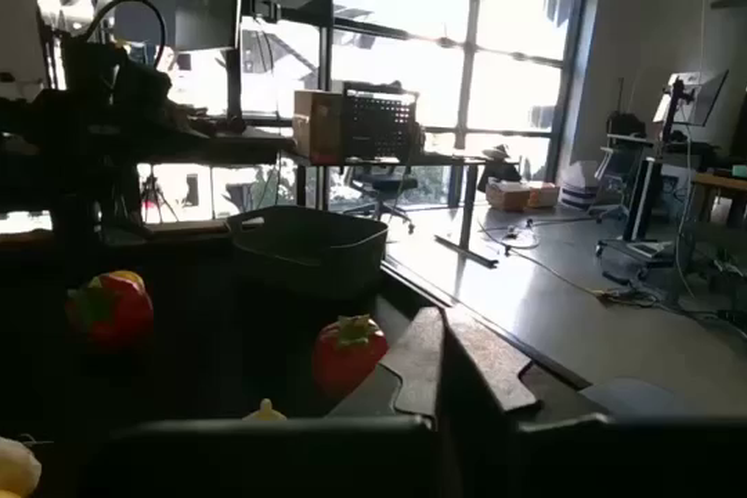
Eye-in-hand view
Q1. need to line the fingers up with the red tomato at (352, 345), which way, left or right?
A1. Should be left.

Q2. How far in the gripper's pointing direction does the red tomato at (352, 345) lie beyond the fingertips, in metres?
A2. 0.213 m.

